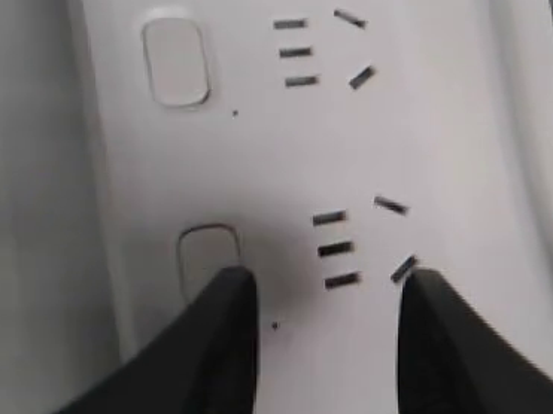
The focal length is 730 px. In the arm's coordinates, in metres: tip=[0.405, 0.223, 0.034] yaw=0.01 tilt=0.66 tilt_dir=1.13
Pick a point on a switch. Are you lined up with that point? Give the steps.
Switch: at (201, 250)
Going straight down, the gripper lands at: (287, 353)
Offset right in the image ~ -0.017 m
Offset up in the image ~ 0.019 m
Image right, in the arm's axes = (cos(yaw), sin(yaw)) = (cos(0.01), sin(0.01)) = (1.000, 0.010)
Image up, in the arm's axes = (-sin(yaw), cos(yaw)) = (-0.010, 1.000)
Move = offset right * image right + offset up * image up = -0.017 * (1.000, 0.010) + 0.019 * (-0.010, 1.000) = (-0.017, 0.019) m
New position = tip + move = (0.405, 0.223) + (-0.017, 0.019) = (0.388, 0.242) m
Distance to move = sqrt((-0.017)**2 + 0.019**2) = 0.025 m
Lined up (within 0.02 m)? 0.025 >= 0.02, so no
